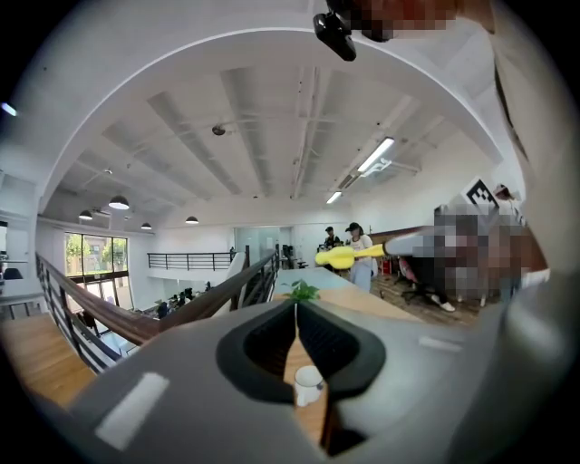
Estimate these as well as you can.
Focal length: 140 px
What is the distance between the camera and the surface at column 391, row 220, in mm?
3893 mm, roughly.
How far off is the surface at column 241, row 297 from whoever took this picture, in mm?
I'd estimate 4487 mm.
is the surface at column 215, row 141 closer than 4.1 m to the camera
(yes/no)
Yes.
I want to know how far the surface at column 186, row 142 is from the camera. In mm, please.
I'd estimate 2375 mm.
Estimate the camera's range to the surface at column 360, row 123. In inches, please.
The surface at column 360, row 123 sits about 86.8 in away.
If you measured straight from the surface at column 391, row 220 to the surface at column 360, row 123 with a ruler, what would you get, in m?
They're about 3.075 m apart.
